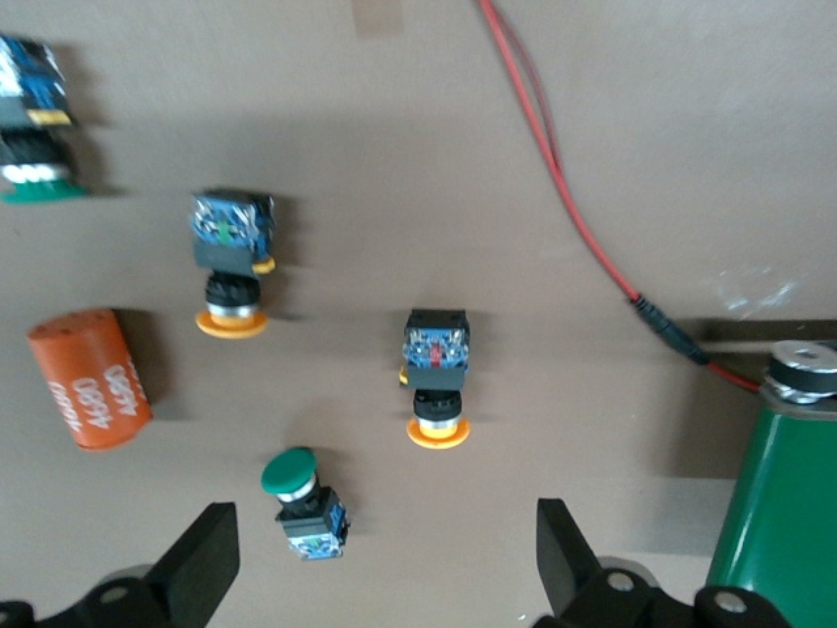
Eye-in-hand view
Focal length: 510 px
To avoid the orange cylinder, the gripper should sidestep right.
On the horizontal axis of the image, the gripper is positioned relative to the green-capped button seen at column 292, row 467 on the right.
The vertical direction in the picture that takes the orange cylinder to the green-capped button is down.
